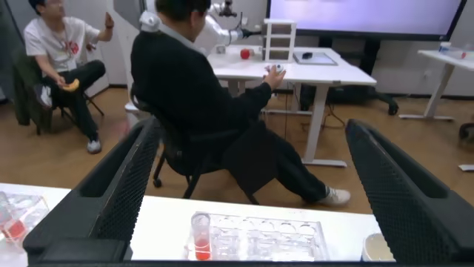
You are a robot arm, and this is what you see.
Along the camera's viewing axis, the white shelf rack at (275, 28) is 178 cm out.
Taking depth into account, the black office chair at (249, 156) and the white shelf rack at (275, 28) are 117 cm apart.
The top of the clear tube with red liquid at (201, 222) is 12 cm above the table.
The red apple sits 193 cm from the camera.
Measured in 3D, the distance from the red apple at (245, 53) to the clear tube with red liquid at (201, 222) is 175 cm.
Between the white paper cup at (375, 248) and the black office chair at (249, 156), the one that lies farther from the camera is the black office chair.
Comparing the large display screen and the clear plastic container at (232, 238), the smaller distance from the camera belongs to the clear plastic container.
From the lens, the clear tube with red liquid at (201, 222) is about 39 cm away.
